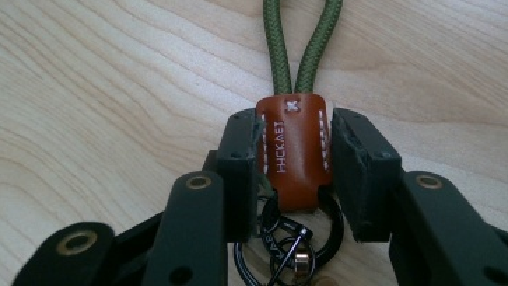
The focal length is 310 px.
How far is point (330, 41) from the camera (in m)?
0.127
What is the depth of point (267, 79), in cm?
12.4
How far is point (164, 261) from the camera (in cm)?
4.8
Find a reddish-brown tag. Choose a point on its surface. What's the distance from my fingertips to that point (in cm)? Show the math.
Where the fingertips would meet: pixel (294, 135), depth ≈ 11.2 cm
Reddish-brown tag: pixel (294, 161), depth ≈ 8.7 cm
Ahead = object depth − fingertip depth = 8.7 − 11.2 = -2.5 cm
Right of the fingertips ≈ -0.2 cm
Down from the fingertips ≈ 0.6 cm
Distance = √(ahead² + right² + down²) = √((-2.5)² + (-0.2)² + 0.6²) = 2.6 cm
